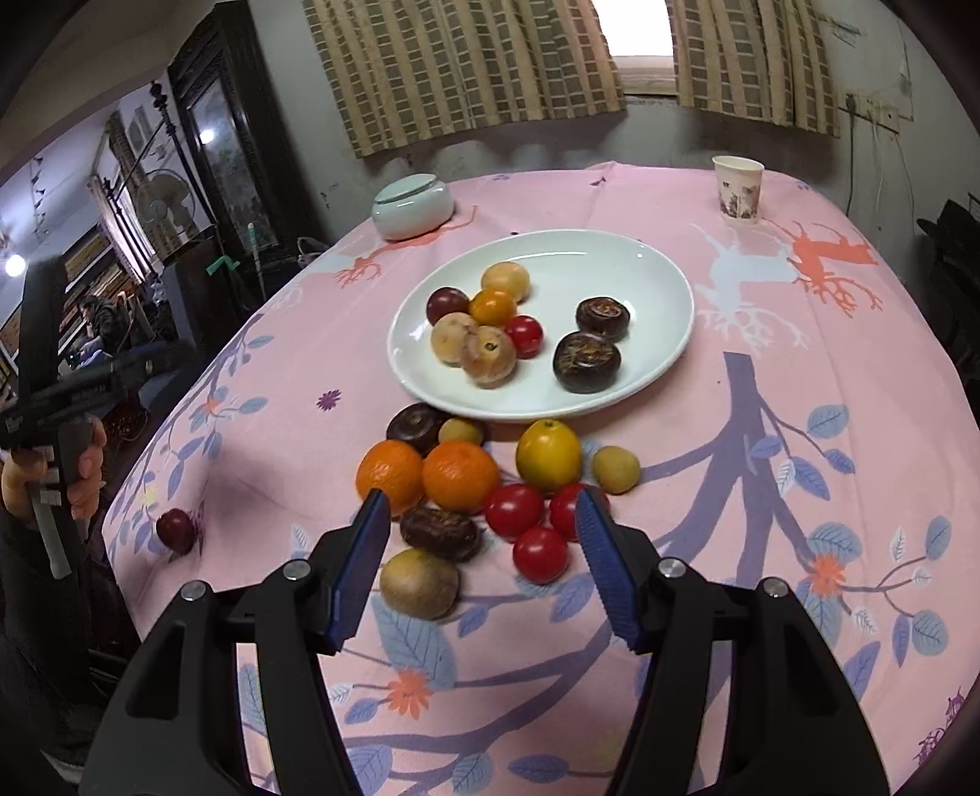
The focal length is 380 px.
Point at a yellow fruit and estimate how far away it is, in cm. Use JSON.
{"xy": [547, 453], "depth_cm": 19.5}
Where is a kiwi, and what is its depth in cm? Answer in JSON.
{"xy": [419, 580], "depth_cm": 16.9}
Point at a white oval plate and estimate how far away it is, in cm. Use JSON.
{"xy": [661, 287], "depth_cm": 28.9}
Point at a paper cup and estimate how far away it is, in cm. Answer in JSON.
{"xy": [739, 187], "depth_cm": 33.3}
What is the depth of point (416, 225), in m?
0.545
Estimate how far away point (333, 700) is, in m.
0.147
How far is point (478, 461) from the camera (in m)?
0.207
